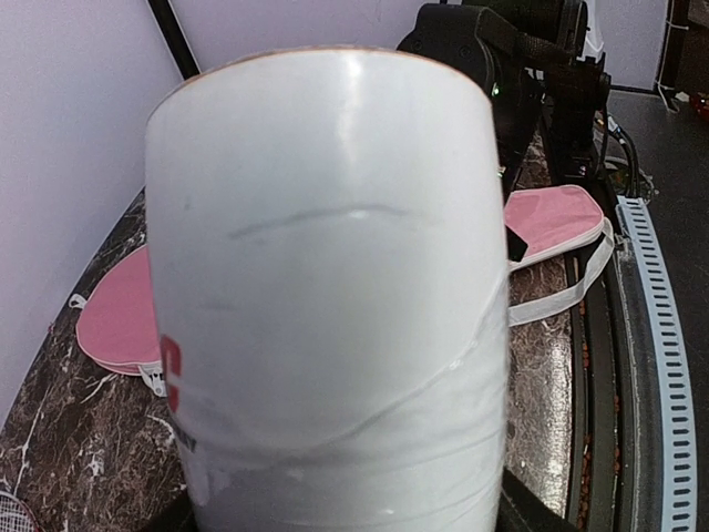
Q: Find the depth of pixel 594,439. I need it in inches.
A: 9.7 inches, roughly.
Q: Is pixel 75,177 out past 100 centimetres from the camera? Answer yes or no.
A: no
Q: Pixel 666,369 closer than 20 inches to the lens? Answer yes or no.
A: yes
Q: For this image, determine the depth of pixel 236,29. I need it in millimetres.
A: Roughly 682 millimetres.
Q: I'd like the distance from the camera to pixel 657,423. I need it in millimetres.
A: Approximately 230 millimetres.
